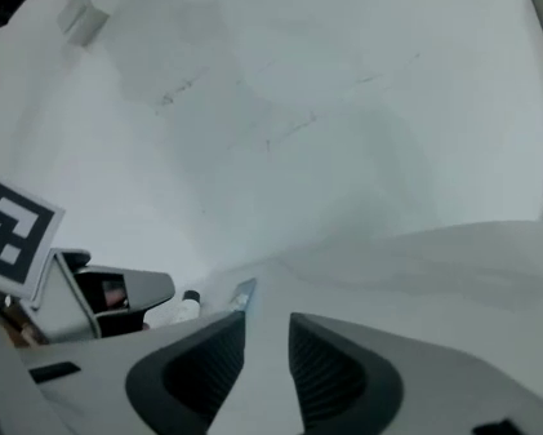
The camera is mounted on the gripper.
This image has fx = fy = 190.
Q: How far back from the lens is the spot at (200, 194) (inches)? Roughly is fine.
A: 12 inches.
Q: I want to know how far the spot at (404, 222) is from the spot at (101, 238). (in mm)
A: 628 millimetres.
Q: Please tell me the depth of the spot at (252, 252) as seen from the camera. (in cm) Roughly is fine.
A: 34 centimetres.
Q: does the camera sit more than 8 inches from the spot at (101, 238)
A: Yep.
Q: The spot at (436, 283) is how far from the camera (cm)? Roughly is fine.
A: 15 centimetres.
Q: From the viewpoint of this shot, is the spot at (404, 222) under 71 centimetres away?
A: Yep.
